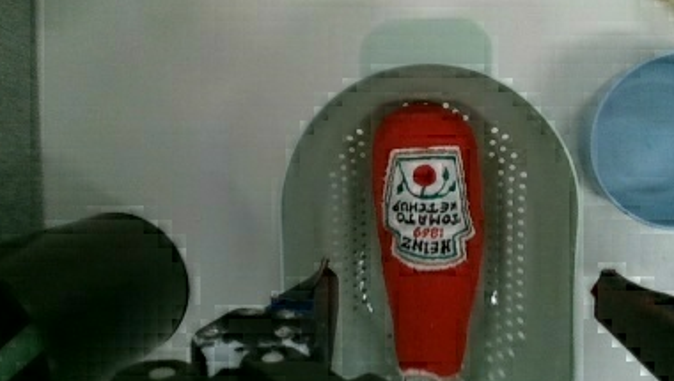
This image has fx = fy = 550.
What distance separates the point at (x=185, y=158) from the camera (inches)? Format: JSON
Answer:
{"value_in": 14.7}
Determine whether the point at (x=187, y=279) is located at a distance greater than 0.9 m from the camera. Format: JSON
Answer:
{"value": false}
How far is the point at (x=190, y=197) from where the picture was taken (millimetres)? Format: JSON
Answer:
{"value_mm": 371}
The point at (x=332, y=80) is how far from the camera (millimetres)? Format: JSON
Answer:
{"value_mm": 381}
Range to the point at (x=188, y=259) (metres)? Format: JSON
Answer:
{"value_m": 0.368}
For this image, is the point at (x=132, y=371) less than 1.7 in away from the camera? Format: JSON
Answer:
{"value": false}
